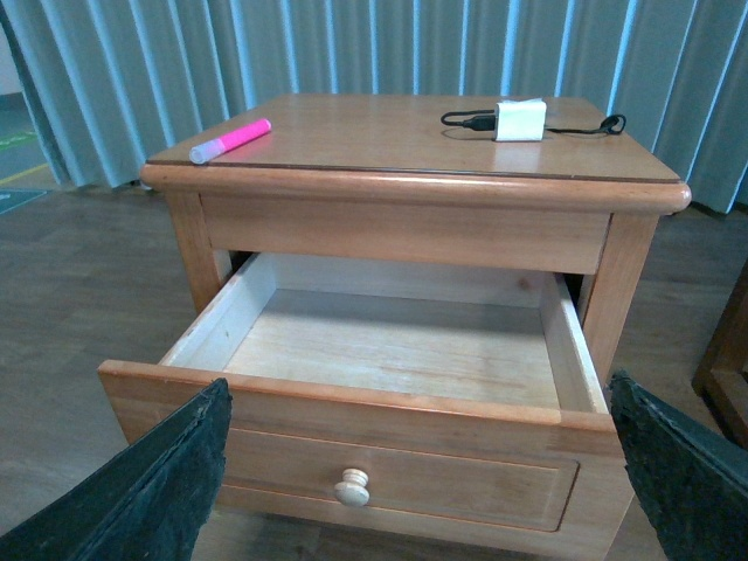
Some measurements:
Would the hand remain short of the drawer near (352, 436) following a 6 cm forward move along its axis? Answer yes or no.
Yes.

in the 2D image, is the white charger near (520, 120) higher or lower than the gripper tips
Higher.

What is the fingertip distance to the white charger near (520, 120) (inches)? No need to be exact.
17 in.

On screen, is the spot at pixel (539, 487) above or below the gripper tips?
Below.

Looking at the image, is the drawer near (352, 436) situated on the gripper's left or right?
Left.

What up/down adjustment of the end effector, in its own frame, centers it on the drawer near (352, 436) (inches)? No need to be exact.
7 in down.

